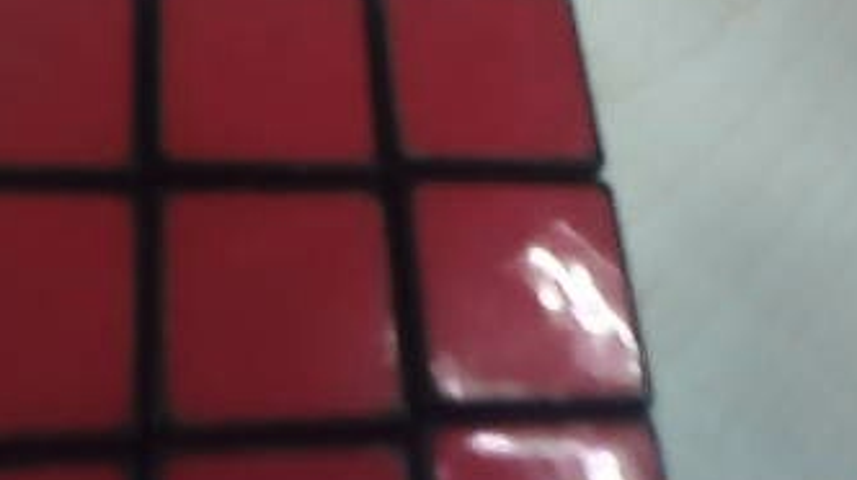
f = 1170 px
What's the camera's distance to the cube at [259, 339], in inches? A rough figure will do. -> ~3 in
